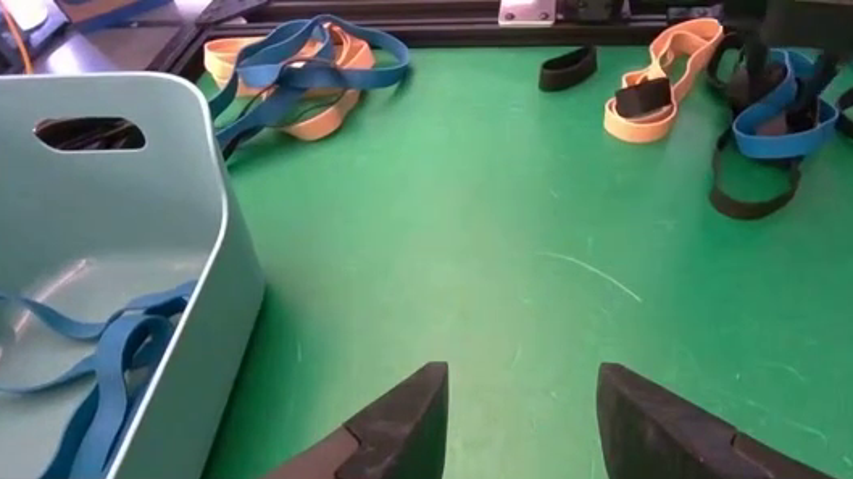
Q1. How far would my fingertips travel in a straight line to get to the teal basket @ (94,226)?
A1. About 321 millimetres

